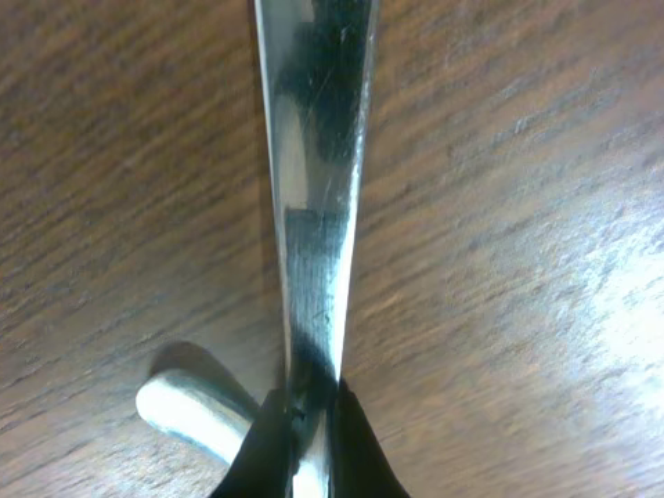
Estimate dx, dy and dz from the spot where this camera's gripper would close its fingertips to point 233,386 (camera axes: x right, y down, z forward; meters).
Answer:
(-0.016, -0.005, 0.001)

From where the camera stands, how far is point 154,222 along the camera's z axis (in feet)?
0.27

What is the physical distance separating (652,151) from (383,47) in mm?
47

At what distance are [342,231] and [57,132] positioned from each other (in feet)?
0.17

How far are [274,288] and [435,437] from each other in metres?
0.05

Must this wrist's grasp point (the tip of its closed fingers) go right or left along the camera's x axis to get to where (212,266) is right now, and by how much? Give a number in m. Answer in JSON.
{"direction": "left", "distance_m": 0.018}

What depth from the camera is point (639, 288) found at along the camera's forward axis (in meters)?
0.09

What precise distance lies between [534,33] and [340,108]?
3.1 cm

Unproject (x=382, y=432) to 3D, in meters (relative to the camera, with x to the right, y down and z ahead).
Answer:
(0.011, 0.041, 0.100)

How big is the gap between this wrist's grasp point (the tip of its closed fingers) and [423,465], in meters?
0.03

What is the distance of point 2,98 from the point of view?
0.07 meters

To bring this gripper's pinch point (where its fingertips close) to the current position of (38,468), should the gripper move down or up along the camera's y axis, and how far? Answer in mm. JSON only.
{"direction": "down", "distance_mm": 20}

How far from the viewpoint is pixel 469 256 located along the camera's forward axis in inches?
3.28

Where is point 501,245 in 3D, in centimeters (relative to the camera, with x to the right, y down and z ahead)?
(3.0, -0.1, 8.2)

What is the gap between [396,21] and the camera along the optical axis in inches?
2.70

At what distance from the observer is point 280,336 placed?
0.09m

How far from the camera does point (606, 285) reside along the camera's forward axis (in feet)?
0.28

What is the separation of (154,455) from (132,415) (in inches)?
0.49

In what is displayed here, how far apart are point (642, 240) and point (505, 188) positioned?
27 mm

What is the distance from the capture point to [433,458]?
103 millimetres

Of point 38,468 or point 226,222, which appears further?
point 38,468

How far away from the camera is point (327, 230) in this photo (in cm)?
8.1

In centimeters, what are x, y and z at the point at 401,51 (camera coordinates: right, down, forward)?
(1.1, -3.1, 7.0)
